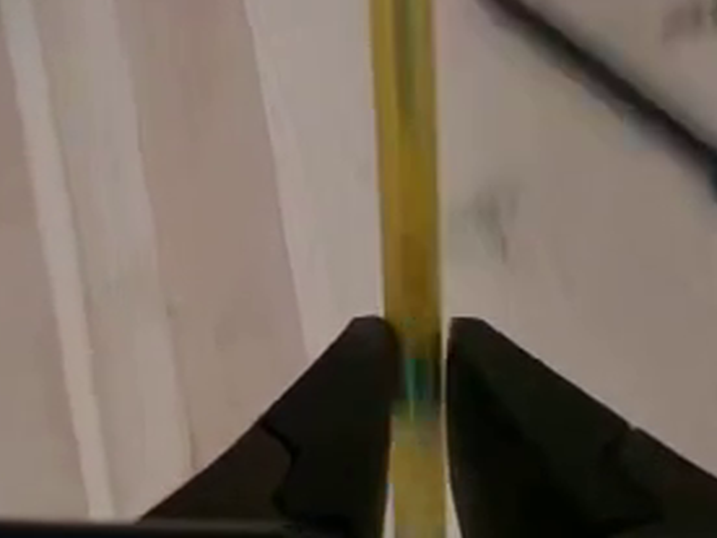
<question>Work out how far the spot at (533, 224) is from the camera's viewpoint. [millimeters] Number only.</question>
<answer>285</answer>
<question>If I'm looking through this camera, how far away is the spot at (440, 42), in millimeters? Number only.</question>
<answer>281</answer>
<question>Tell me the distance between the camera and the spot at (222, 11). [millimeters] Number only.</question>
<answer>293</answer>
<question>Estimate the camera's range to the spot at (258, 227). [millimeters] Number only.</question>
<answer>300</answer>
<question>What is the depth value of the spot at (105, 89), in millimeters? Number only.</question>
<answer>303</answer>
